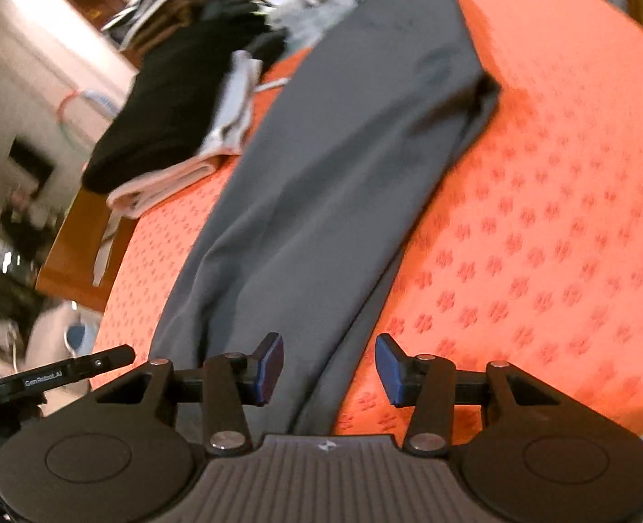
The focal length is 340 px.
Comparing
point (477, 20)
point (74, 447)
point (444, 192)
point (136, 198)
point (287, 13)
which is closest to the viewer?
point (74, 447)

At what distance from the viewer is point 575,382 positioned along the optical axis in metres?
0.125

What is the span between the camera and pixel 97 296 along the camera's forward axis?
48.3cm

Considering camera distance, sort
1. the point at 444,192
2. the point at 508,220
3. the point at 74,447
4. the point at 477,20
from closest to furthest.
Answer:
the point at 74,447 < the point at 508,220 < the point at 444,192 < the point at 477,20

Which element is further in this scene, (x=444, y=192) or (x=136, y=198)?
(x=136, y=198)

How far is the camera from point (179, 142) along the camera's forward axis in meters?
0.396

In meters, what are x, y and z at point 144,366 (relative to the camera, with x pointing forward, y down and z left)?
(0.084, 0.030, 0.050)

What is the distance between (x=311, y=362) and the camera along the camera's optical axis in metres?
0.208

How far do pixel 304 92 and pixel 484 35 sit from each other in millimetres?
226

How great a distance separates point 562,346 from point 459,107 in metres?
0.185

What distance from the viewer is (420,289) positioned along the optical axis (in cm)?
20.2

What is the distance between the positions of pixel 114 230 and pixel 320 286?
0.587 metres

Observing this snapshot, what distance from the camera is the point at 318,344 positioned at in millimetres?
211

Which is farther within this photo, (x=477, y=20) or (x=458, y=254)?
(x=477, y=20)

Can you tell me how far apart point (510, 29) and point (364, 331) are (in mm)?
371

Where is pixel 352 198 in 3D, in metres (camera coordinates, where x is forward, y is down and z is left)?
(0.247, -0.046, -0.023)

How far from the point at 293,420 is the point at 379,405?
56 millimetres

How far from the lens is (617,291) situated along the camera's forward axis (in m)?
0.131

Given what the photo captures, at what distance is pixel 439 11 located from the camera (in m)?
0.300

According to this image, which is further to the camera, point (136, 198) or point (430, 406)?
point (136, 198)

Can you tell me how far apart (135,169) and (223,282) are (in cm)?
29.0

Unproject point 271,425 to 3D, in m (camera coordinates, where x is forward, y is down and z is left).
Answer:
(0.202, 0.106, 0.033)

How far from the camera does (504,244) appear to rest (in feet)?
0.604
